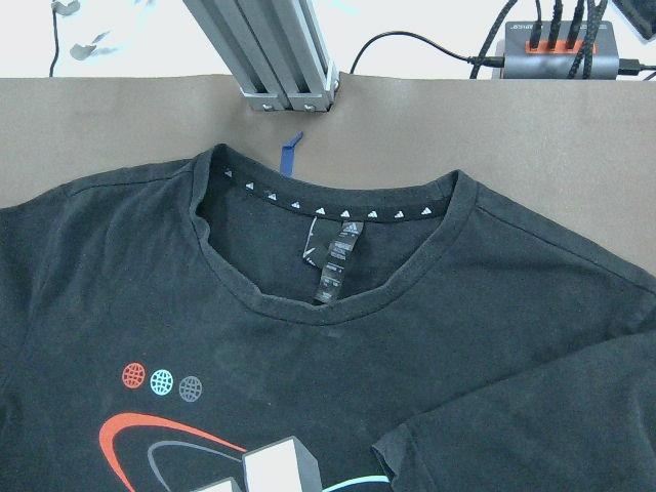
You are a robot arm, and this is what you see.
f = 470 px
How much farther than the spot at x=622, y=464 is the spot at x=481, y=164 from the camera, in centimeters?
7.0 cm

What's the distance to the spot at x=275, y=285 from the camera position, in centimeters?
33.9 cm

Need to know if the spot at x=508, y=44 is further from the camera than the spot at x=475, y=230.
yes

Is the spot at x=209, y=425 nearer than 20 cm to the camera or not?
no

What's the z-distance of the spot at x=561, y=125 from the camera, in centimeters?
32.8 cm

